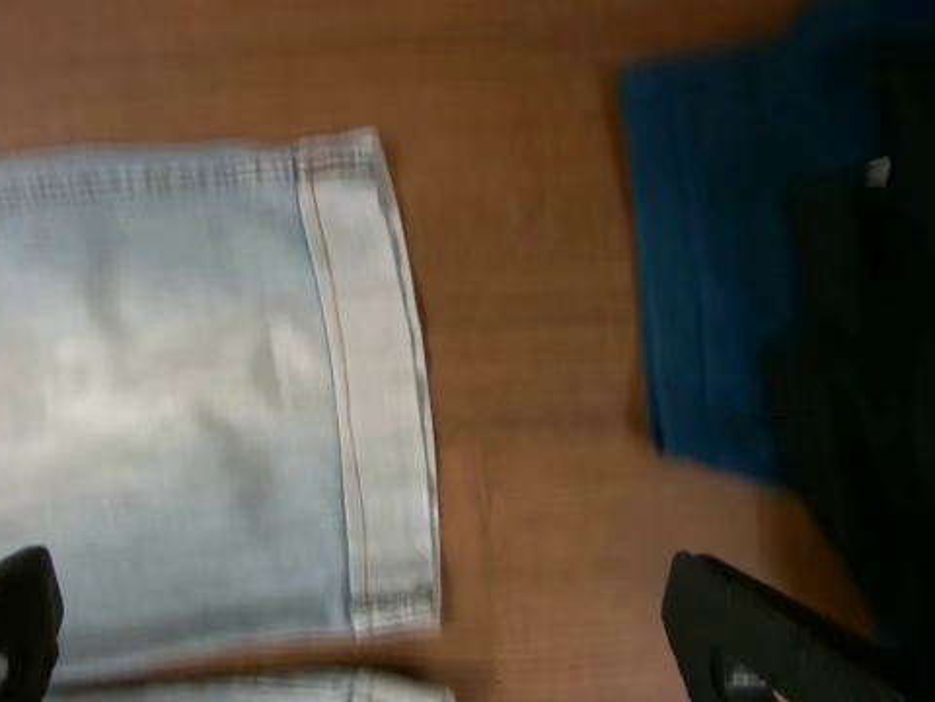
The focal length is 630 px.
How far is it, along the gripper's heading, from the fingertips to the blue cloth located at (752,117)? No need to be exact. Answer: 20 centimeters
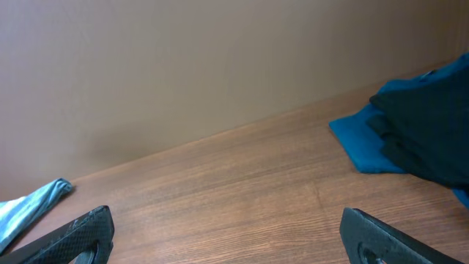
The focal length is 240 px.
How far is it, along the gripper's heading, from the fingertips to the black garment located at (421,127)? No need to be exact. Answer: 21 centimeters
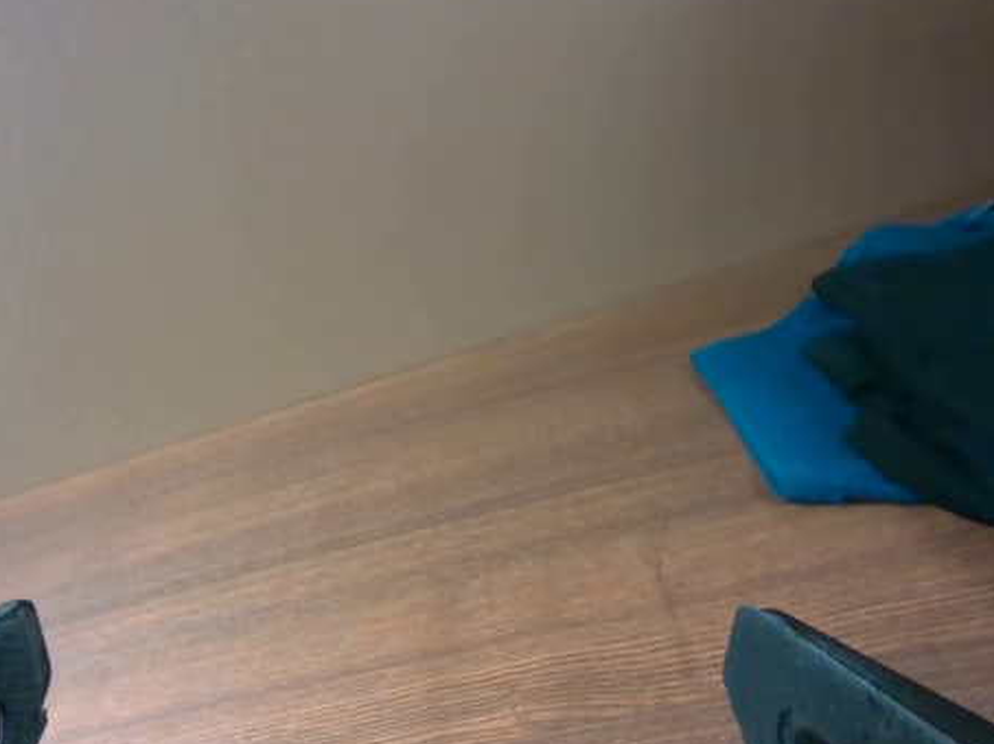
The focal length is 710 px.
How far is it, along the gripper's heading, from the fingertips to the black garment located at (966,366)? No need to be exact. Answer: 21 centimeters
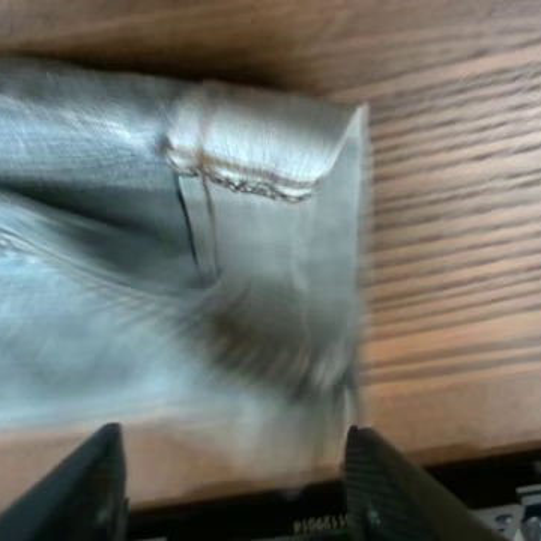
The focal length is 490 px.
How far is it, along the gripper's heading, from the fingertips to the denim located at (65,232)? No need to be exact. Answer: 6 centimeters
